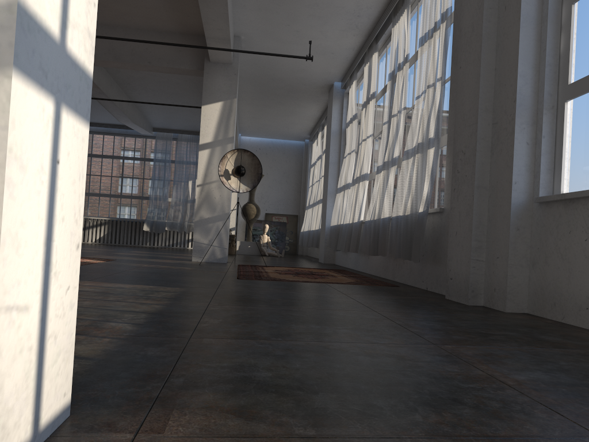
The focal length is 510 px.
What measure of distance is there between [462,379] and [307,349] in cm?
64

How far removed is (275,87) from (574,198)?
940 centimetres

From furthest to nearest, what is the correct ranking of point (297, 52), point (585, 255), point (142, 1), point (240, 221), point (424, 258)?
point (240, 221)
point (297, 52)
point (142, 1)
point (424, 258)
point (585, 255)

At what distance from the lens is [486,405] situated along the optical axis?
146 centimetres

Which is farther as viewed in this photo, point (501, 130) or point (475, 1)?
point (475, 1)

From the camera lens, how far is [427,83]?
18.5 feet

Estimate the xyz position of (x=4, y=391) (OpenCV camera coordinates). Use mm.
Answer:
(-519, 265, 848)

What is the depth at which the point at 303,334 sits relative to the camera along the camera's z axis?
242 cm

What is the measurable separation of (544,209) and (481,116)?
0.98m

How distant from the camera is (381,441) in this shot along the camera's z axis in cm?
114

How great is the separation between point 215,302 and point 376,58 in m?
6.22

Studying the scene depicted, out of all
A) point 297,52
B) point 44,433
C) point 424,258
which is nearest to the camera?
point 44,433

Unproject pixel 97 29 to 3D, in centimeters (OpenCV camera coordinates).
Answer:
(-376, -349, 875)

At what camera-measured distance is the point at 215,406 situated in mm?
1318

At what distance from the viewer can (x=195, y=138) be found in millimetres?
17272

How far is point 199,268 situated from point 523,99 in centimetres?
465

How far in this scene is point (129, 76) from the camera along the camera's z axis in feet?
38.0

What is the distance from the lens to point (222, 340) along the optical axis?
2166mm

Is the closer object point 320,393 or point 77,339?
point 320,393

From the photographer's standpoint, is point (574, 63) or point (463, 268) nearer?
point (574, 63)

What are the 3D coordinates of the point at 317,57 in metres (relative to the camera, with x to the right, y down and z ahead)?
(0.03, -3.33, 9.70)

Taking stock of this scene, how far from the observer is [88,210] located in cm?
1699

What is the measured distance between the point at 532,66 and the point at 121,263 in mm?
5668
